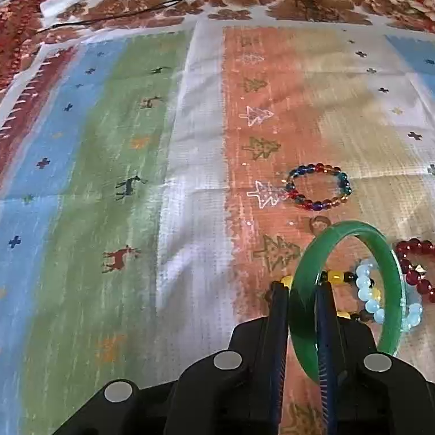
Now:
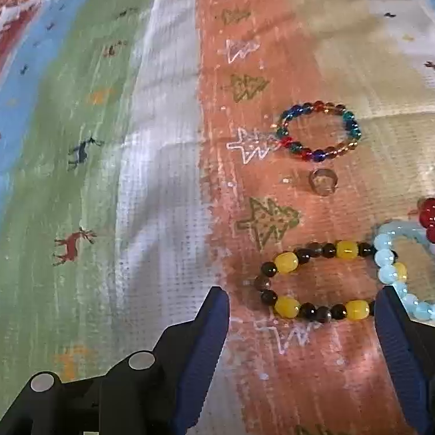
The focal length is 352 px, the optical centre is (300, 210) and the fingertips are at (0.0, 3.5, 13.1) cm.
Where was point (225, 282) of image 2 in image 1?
[243, 294]
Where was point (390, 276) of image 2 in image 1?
[367, 296]
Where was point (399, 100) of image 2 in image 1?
[384, 165]
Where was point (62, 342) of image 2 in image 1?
[106, 332]
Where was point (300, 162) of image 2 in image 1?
[303, 210]
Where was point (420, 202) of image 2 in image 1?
[394, 244]
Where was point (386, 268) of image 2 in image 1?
[364, 290]
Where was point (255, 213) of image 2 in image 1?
[267, 246]
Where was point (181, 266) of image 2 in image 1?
[209, 281]
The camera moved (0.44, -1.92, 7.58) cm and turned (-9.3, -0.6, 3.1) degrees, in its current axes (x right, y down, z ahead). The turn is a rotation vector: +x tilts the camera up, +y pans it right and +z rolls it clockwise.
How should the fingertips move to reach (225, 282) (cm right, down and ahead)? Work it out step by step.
Same point in image 1: (243, 294)
Lens distortion: small
Corrected for the turn = (243, 294) rotated by (9.3, 0.6, -3.1) degrees = (251, 238)
Shift in y = 238 − 282 = -44 px
Pixels from centre = 238 − 210 = 28 px
Depth = (focal length × move down − pixels from centre × move ahead) ÷ shift = (352 × (-1.92) − 28 × 7.58) ÷ (-44) = (-675.84 − 212.24) ÷ (-44) = -888.08 ÷ (-44) = 20.2 cm
Right of the camera ≈ -4.5 cm
Down from the camera ≈ 4.3 cm
From the fingertips = (right, down, depth) − fingertips = (-4.5, 4.3, 20.2) − (0.0, 3.5, 13.1) = (-4.5, 0.8, 7.1) cm
Between the fingers? no
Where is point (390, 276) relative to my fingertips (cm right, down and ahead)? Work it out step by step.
Same point in image 1: (367, 296)
Lens distortion: small
Corrected for the turn = (367, 296) rotated by (9.3, 0.6, -3.1) degrees = (372, 234)
Shift in y = 234 − 276 = -42 px
Pixels from centre = 234 − 210 = 24 px
Depth = (focal length × move down − pixels from centre × move ahead) ÷ shift = (352 × (-1.92) − 24 × 7.58) ÷ (-42) = (-675.84 − 181.92) ÷ (-42) = -857.76 ÷ (-42) = 20.4 cm
Right of the camera ≈ 5.4 cm
Down from the camera ≈ 4.0 cm
From the fingertips = (right, down, depth) − fingertips = (5.4, 4.0, 20.4) − (0.0, 3.5, 13.1) = (5.4, 0.5, 7.3) cm
Between the fingers? no
